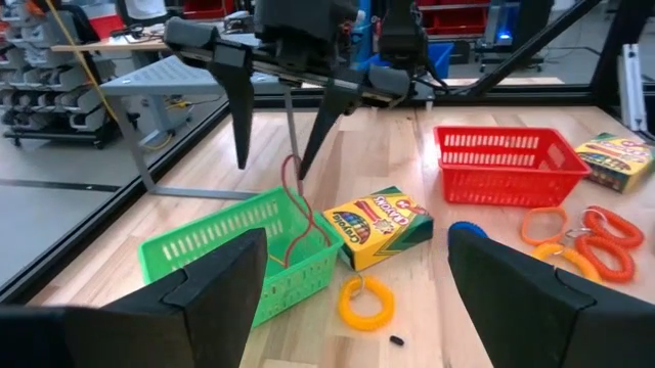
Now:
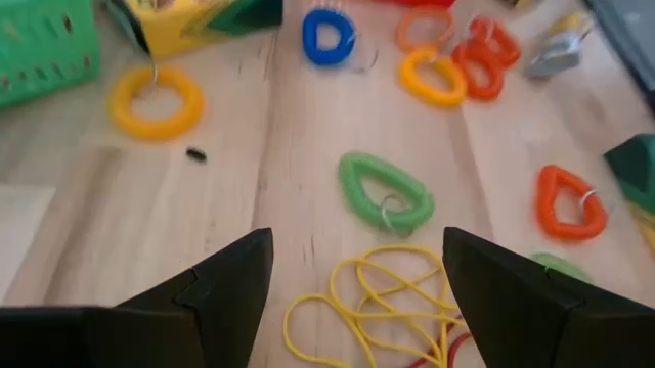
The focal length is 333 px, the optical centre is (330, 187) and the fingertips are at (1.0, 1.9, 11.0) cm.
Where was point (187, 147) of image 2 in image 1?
[390, 335]
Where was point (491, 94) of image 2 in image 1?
[626, 277]
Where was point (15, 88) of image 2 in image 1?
[292, 300]
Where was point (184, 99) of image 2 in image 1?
[382, 300]
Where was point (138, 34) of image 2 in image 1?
[351, 259]
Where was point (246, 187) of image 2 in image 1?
[435, 364]
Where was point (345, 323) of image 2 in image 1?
out of view
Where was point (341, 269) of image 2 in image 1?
out of view
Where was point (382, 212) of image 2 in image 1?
out of view
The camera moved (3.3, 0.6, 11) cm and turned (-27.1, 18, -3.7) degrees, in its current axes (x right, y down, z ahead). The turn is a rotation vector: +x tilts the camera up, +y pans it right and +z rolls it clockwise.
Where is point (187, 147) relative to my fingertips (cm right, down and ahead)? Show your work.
In image 1: (390, 335)
Lens distortion: small
Without the rotation = (390, 335) rotated by (27.1, -18, 3.7) degrees = (278, 167)
Shift in x = 278 - 187 = 91 px
Pixels from centre = 278 - 330 = -52 px
Depth = (focal length * move right - pixels from centre * move ahead) / shift = (333 * 3.3 - (-52) * 11) / 91 = (1098.9 - (-572)) / 91 = 1670.9 / 91 = 18.4 cm
Right of the camera = (x - centre x) * depth / focal length = (187 - 330) * 18.4 / 333 = -7.9 cm
Down from the camera = (y - centre y) * depth / focal length = (147 - 187) * 18.4 / 333 = -2.2 cm
From the fingertips = (right, down, depth) - fingertips = (-7.9, -2.2, 18.4) - (1.0, 1.9, 11.0) = (-8.9, -4.1, 7.4) cm
Between the fingers? no
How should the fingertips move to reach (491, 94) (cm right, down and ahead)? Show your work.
In image 1: (626, 277)
Lens distortion: small, but there's too little parallax to triangulate reliably
Depth by eye ≈ 25.1 cm
Right of the camera ≈ 12.3 cm
Down from the camera ≈ -7.1 cm
From the fingertips = (right, down, depth) - fingertips = (12.3, -7.1, 25.1) - (1.0, 1.9, 11.0) = (11.3, -9.0, 14.1) cm
Between the fingers? no
